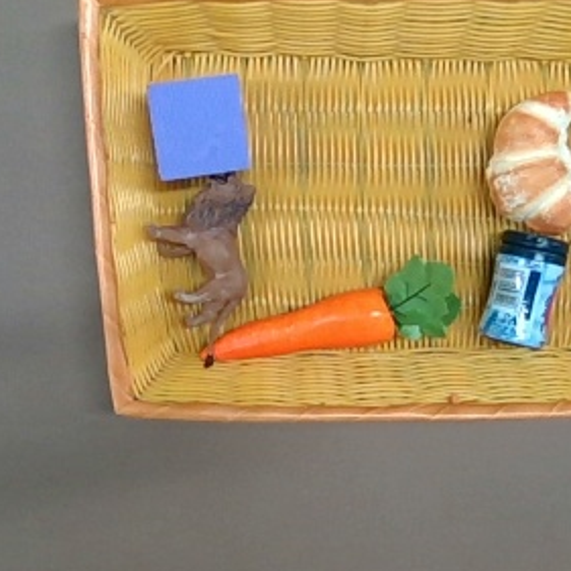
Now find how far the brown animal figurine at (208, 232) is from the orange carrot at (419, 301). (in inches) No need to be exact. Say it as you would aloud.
Six inches
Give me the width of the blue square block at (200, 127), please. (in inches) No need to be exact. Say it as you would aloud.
Two inches
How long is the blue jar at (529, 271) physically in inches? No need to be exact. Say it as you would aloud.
Three inches
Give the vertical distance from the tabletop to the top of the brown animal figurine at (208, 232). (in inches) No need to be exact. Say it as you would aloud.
One inch
